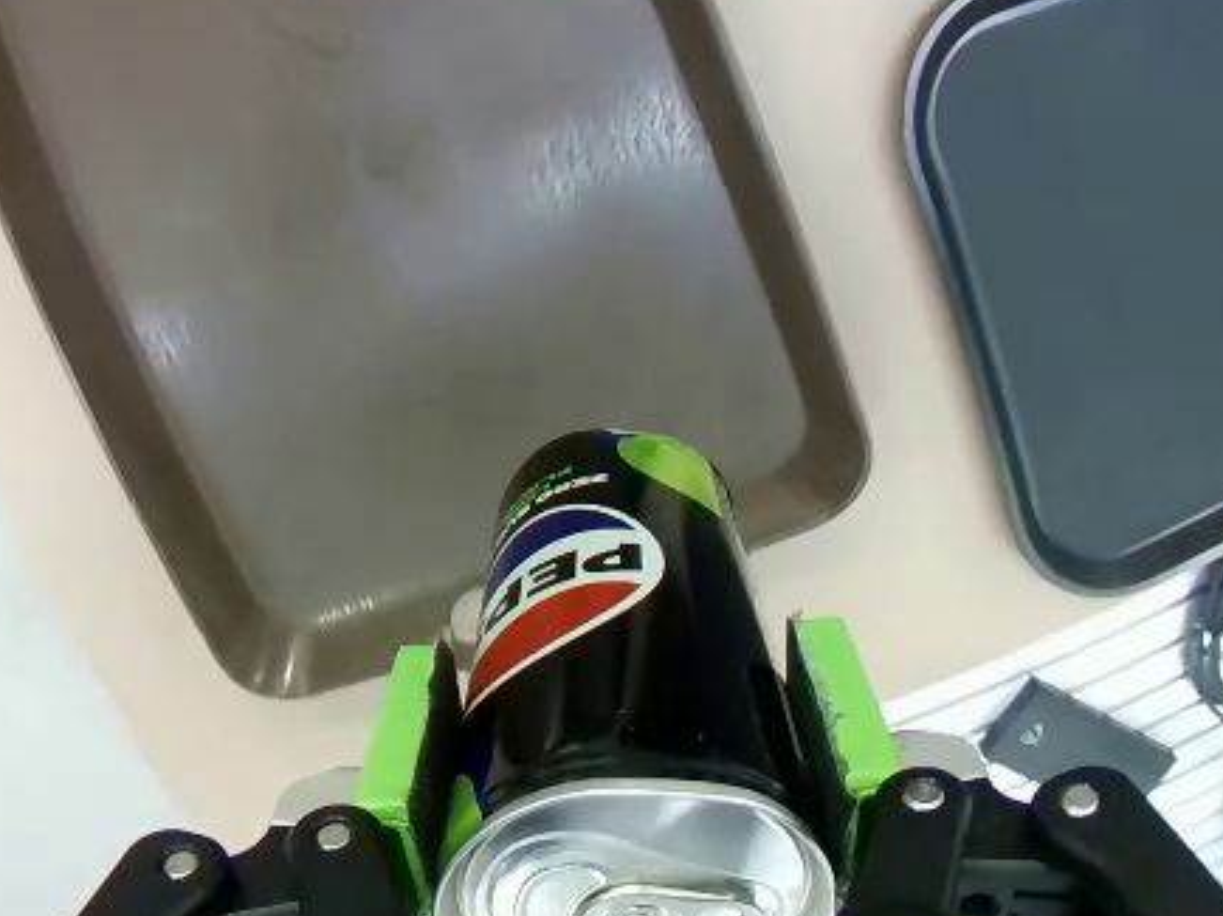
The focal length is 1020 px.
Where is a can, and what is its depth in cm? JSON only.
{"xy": [641, 880], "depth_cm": 10.6}
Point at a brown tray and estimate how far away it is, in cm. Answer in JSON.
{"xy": [384, 209], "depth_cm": 38.4}
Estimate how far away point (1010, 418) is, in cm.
38.9
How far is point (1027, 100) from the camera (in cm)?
35.5
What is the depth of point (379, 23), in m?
0.365
